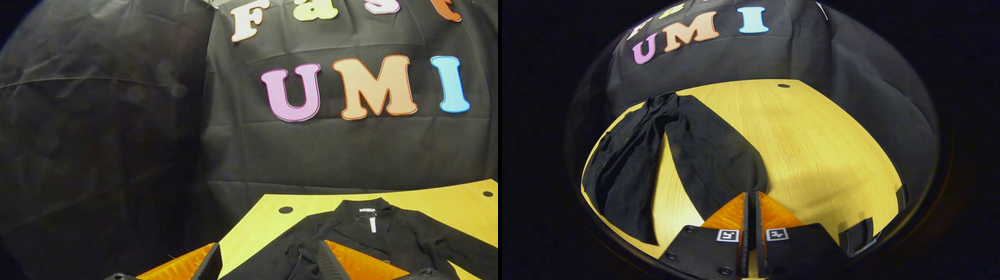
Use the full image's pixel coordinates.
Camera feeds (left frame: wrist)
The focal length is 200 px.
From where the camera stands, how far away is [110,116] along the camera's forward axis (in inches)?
20.94

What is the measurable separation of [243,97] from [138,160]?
64.3cm

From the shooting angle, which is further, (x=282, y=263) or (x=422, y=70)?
(x=422, y=70)

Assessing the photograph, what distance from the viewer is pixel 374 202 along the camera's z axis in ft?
1.683

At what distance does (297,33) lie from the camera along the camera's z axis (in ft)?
2.725

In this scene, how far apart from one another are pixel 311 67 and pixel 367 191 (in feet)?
2.262

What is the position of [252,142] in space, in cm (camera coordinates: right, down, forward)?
(1.7, 1.8, 102.8)

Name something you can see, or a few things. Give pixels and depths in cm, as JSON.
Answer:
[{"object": "black garment", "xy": [369, 236], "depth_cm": 38.1}]

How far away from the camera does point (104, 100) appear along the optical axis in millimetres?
506

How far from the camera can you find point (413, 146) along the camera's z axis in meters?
0.601

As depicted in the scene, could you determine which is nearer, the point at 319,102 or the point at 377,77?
the point at 377,77

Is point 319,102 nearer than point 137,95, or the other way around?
point 137,95

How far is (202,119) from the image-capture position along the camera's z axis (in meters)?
1.093

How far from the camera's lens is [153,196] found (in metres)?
0.670

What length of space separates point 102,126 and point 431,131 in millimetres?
1193

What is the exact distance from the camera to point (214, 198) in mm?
1075

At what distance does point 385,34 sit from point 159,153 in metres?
1.124

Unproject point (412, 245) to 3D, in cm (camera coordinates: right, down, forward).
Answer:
(37.6, 27.9, 27.7)
